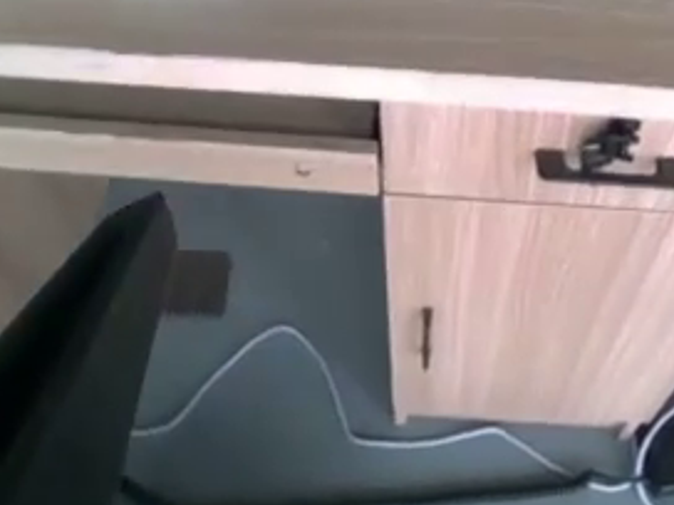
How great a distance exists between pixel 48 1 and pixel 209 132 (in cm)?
12.6

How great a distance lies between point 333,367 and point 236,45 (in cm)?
60.8

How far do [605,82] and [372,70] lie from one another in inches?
5.52

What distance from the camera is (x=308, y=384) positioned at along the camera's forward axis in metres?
1.03

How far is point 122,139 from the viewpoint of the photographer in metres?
0.57

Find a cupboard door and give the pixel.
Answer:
(551, 310)

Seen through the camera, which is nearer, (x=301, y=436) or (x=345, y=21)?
(x=345, y=21)

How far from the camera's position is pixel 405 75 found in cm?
48.5

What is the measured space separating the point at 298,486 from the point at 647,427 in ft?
1.44

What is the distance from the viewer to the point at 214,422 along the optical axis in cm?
101.1

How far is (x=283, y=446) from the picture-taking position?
3.263ft

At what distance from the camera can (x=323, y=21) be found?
509 millimetres

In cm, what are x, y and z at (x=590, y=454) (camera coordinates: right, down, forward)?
(31.6, 25.1, 96.8)

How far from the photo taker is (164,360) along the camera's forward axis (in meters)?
1.05

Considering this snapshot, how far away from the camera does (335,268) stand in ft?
3.62

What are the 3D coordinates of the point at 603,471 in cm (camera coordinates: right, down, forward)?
(32.9, 27.0, 95.9)
